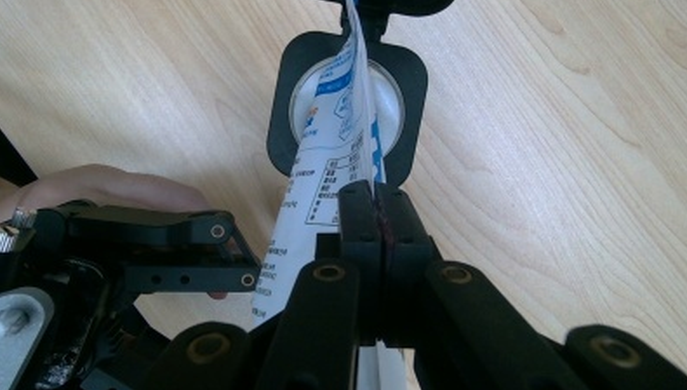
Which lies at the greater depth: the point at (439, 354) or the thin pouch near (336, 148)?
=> the thin pouch near (336, 148)
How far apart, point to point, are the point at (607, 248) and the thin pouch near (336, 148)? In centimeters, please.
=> 23.7 centimeters
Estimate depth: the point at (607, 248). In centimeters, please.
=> 27.5 centimeters
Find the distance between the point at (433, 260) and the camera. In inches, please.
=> 3.2 inches
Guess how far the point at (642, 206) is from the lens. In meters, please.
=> 0.273 meters
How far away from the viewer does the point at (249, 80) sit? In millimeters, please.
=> 266 millimeters
